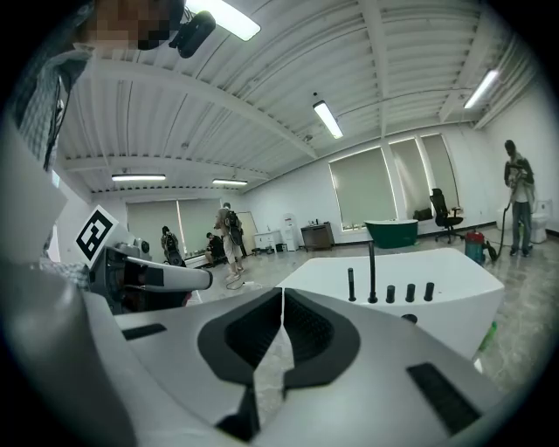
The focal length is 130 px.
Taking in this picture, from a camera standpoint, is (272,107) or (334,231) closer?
(272,107)

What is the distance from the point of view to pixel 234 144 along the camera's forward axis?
280.7cm

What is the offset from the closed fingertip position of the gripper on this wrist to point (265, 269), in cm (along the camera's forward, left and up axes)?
(333.4, 41.0, -121.1)

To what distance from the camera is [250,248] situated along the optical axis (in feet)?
18.784

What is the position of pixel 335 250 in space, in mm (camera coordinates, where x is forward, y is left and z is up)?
(3843, -1713, -844)

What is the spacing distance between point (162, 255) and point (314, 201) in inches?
236.68

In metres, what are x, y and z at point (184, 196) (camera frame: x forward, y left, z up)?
(4.534, 3.829, 1.044)

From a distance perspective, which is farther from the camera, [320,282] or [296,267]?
[296,267]

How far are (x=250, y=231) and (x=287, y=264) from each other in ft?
9.951

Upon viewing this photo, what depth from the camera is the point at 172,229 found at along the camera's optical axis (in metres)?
4.293

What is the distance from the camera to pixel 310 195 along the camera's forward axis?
461.2 cm

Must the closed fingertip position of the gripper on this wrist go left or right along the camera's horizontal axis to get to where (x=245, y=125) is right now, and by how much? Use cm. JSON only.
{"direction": "left", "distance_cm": 68.5}

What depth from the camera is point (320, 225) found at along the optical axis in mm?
3958

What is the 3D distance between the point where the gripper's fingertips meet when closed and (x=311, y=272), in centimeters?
134.0

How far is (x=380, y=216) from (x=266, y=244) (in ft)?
13.770

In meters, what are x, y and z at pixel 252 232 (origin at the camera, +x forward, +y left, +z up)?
(6.026, 1.284, -0.457)

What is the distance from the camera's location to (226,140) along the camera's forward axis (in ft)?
8.401

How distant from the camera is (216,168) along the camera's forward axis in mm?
3595

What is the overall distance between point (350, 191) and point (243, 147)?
11.262 feet

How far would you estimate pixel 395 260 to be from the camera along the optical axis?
1.064 m

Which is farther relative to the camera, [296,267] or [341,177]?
[341,177]

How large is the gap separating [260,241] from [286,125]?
4312mm

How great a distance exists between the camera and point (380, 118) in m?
2.200

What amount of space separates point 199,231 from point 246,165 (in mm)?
3371

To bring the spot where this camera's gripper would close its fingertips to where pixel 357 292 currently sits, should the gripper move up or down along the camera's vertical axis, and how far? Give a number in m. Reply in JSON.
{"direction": "down", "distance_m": 0.415}

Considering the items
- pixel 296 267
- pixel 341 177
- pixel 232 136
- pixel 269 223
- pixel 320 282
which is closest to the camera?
pixel 320 282

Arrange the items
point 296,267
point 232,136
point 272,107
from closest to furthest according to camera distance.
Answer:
point 272,107 < point 232,136 < point 296,267
